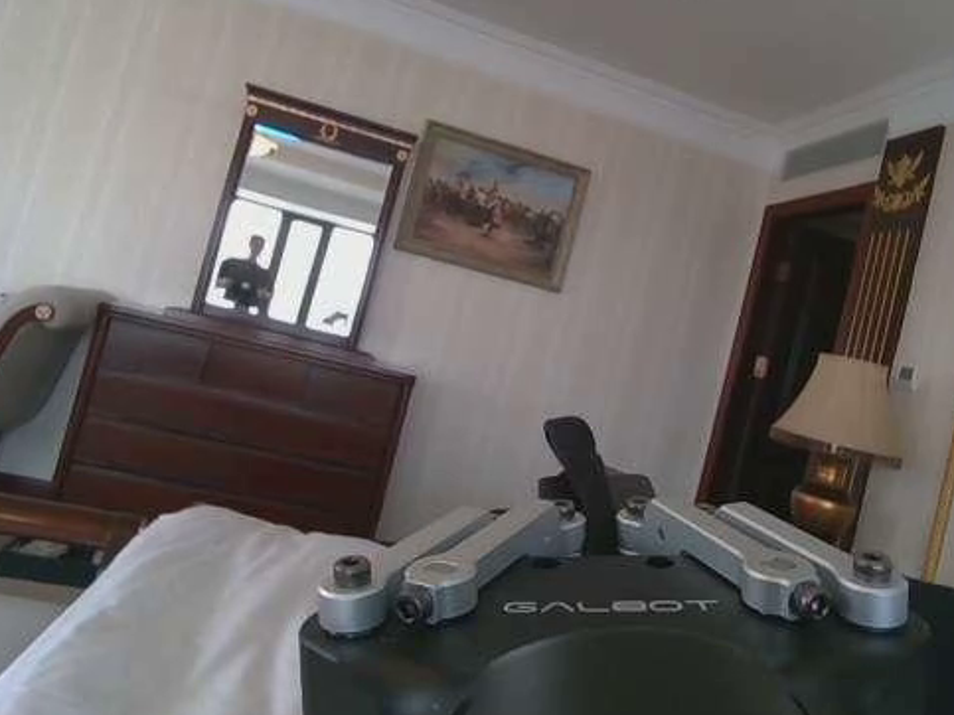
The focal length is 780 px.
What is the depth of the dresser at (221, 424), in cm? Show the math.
Physical size ≈ 113.6 cm
Opposite edges: (78, 396), (392, 459)
Apparent size = √((392 - 78)² + (459 - 396)²) = 320 px
Distance = focal length · physical size / apparent size = 780 · 113.6 / 320 = 276.9 cm
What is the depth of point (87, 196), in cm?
319.6
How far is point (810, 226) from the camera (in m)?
3.768
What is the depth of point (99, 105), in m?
3.204
